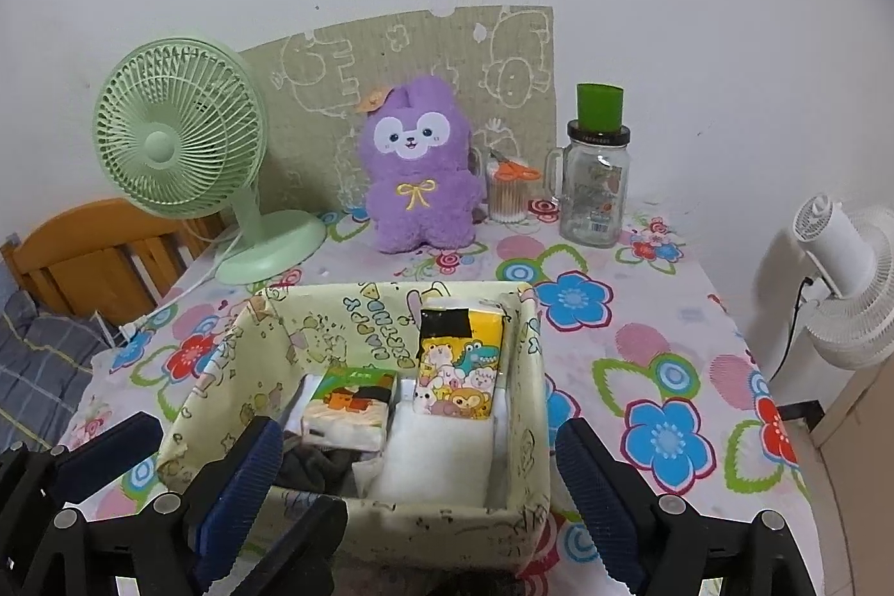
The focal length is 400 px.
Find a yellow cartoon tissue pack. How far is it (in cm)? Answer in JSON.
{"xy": [459, 364], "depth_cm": 23.8}
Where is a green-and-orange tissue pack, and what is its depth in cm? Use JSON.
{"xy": [351, 413], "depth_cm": 23.4}
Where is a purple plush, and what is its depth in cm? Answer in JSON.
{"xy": [421, 166], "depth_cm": 42.2}
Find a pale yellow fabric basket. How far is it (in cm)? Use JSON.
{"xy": [440, 538], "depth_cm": 14.3}
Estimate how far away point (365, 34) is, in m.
0.418
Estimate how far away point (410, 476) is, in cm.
21.8
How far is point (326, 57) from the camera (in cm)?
44.2
